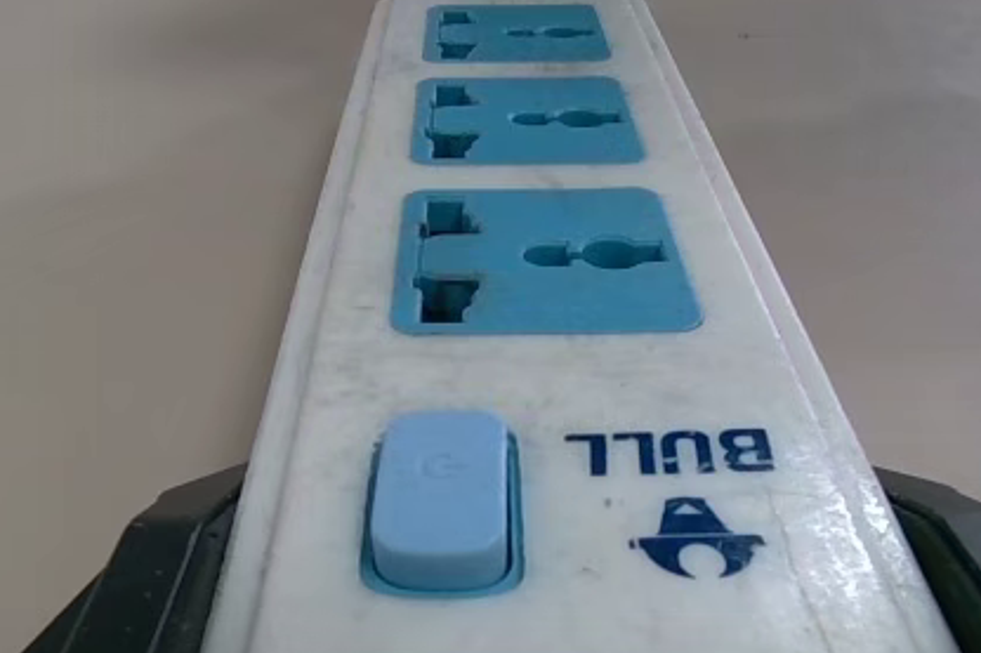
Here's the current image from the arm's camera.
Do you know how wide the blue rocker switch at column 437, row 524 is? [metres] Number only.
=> 0.011
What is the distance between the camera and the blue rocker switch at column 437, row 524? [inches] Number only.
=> 2.8
